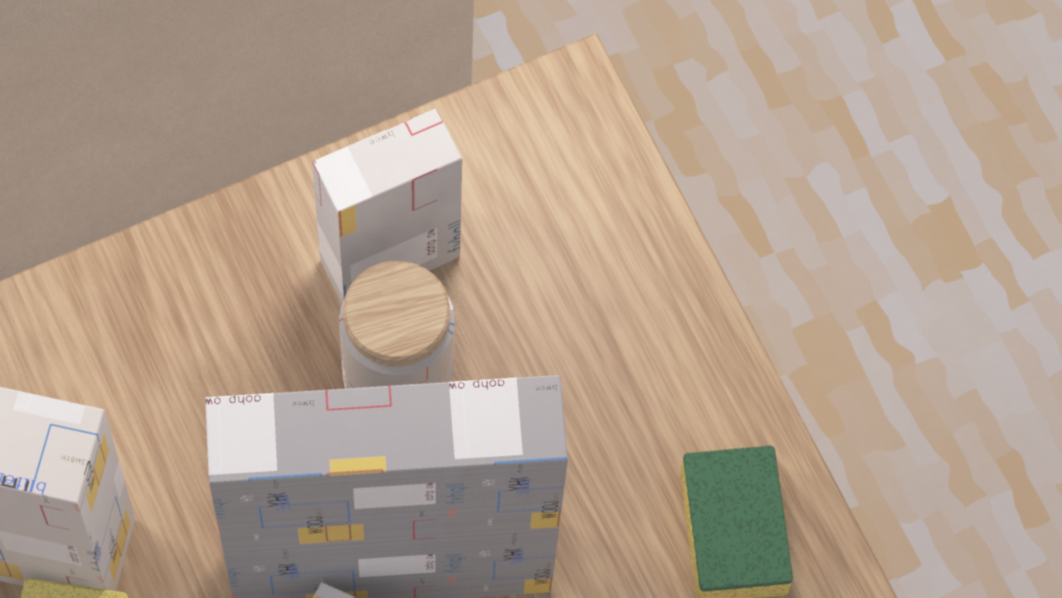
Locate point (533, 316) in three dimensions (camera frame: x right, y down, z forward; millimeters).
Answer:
(2, 11, 2141)

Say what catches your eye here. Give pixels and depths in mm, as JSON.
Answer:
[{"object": "sponge", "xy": [736, 523], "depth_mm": 2057}, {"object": "box", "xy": [391, 488], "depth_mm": 1844}]

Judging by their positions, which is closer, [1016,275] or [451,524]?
[451,524]

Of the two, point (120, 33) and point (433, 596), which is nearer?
point (433, 596)

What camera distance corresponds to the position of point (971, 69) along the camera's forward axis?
2.900 m

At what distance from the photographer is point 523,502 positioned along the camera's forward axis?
188.7 cm

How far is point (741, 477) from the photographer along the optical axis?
6.786 feet

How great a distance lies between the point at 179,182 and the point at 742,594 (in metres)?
0.798

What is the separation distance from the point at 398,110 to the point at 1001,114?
560 mm

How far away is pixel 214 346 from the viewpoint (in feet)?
6.974

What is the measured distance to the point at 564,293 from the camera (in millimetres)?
2147

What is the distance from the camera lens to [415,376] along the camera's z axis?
2.021 m

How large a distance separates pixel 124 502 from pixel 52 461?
15.8 centimetres

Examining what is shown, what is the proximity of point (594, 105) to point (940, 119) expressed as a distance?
757mm

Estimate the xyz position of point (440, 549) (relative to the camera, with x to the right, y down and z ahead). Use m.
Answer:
(-0.056, 0.154, 1.962)

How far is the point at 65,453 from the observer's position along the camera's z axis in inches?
73.62

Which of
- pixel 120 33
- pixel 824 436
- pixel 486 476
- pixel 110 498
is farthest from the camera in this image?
pixel 824 436

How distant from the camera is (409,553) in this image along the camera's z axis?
6.447ft
